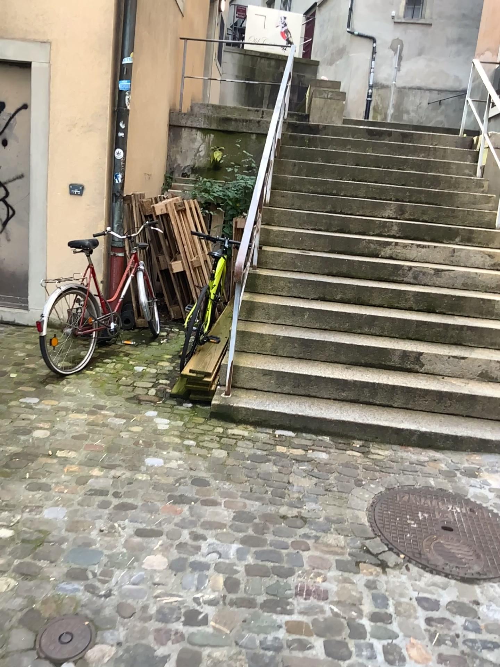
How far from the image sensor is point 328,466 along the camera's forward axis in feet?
10.2

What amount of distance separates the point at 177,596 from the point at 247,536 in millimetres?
472

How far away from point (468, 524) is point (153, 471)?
5.20ft

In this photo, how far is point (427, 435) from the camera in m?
3.53

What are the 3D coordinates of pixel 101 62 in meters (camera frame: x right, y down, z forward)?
(-1.19, -2.13, 4.47)

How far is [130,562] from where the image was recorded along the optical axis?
7.16 ft

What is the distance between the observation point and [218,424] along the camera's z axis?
346cm

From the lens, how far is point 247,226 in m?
4.64

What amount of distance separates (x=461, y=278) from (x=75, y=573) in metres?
3.87

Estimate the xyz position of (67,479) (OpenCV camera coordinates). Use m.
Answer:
(-0.88, 0.75, 2.69)

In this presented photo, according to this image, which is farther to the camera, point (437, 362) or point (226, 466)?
point (437, 362)

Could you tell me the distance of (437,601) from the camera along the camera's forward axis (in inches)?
84.6

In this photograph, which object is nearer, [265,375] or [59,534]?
[59,534]

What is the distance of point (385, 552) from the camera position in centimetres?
241

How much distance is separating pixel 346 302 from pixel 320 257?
553mm

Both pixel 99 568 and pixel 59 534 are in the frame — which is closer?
pixel 99 568

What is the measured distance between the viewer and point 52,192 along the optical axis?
4707mm

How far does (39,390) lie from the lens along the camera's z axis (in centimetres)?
365

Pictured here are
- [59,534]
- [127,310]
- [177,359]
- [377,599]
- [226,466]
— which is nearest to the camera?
[377,599]

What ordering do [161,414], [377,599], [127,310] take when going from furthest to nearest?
[127,310] → [161,414] → [377,599]

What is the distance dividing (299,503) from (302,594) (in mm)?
642

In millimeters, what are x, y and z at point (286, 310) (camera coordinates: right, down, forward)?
(297, -128, 4395)

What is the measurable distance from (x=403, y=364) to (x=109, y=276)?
8.34 ft
